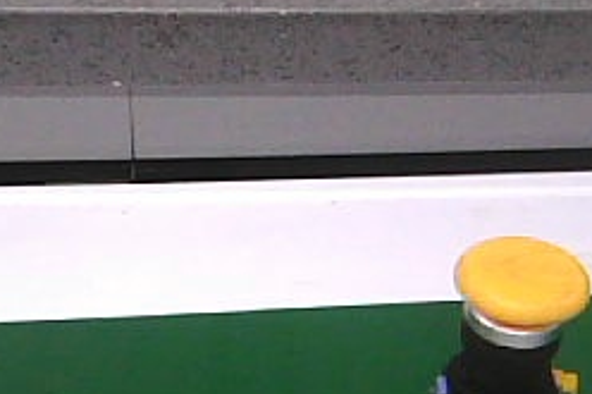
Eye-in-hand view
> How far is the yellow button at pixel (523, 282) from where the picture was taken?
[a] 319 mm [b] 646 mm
[a] 319 mm
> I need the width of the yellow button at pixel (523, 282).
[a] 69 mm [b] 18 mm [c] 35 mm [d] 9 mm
[c] 35 mm
